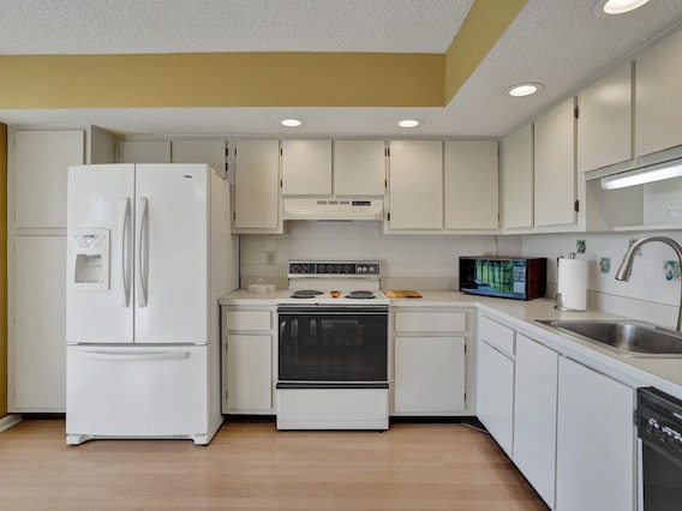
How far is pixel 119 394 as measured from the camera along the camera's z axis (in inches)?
96.1

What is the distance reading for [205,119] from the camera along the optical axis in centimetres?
264

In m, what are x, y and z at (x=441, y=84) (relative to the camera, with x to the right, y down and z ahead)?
(0.61, -1.04, 2.37)

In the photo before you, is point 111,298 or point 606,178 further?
point 111,298

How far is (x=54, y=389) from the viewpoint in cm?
272

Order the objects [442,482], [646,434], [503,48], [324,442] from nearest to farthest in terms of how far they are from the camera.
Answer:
[646,434]
[503,48]
[442,482]
[324,442]

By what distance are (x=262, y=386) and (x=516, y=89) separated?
8.03 ft

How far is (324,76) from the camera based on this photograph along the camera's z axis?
7.73ft

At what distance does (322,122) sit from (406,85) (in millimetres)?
636

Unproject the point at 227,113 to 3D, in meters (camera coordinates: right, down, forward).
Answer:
(-0.74, -0.93, 2.52)

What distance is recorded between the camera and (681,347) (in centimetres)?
164

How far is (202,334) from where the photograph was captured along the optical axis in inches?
96.8

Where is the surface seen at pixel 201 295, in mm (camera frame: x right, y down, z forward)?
(-887, 256, 2448)

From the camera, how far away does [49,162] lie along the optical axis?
2.70 meters

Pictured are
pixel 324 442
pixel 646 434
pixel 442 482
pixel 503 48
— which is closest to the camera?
pixel 646 434

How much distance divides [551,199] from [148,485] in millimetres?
2768

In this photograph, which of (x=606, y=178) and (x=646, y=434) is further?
(x=606, y=178)

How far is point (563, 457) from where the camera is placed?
1.64m

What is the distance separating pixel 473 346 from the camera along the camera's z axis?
108 inches

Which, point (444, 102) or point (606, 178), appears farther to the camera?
point (444, 102)

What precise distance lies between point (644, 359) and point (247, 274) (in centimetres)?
269

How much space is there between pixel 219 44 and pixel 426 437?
9.16 ft

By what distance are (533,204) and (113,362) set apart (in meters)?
2.87
